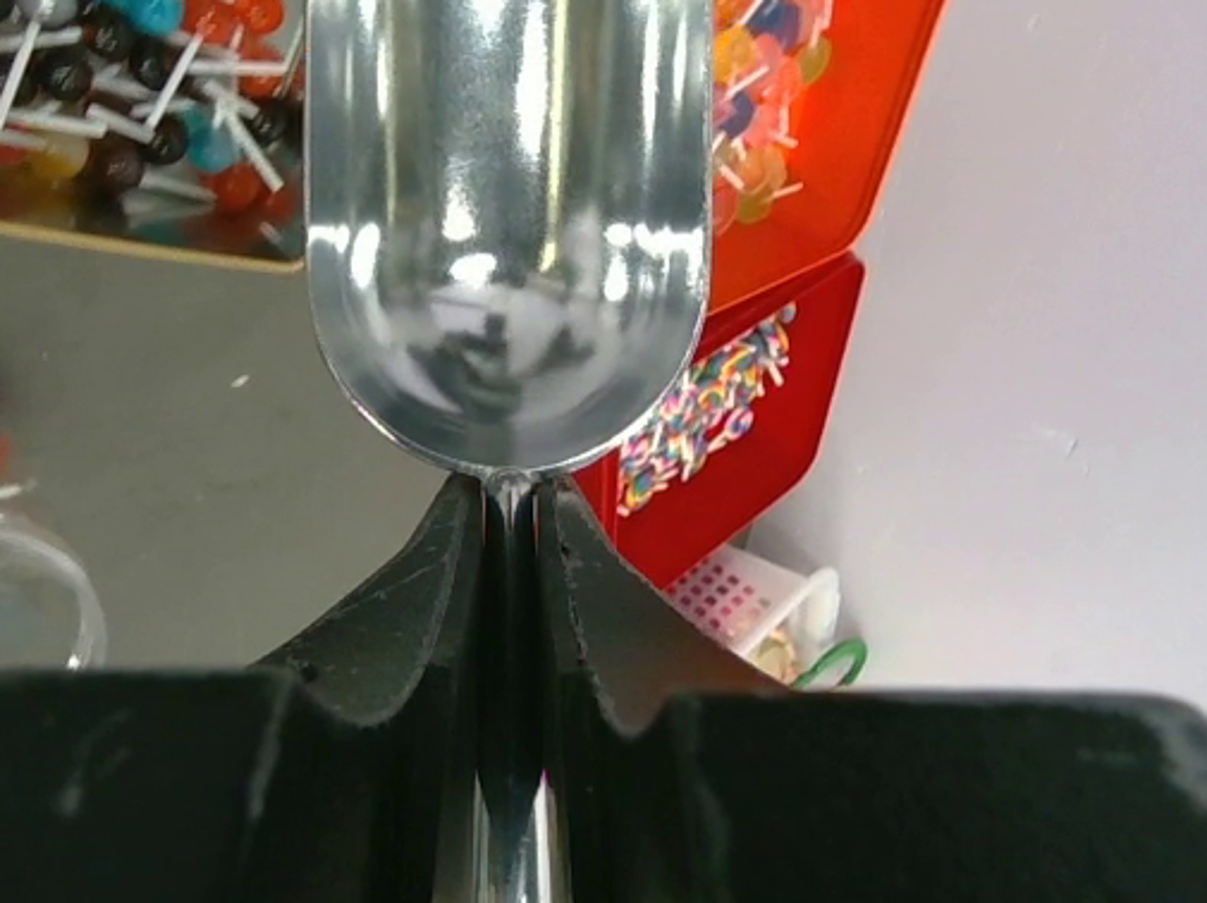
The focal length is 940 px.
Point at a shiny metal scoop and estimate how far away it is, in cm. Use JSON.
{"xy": [510, 5], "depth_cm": 12.2}
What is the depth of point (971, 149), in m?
0.513
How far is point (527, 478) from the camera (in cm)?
13.0
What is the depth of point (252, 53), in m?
0.262
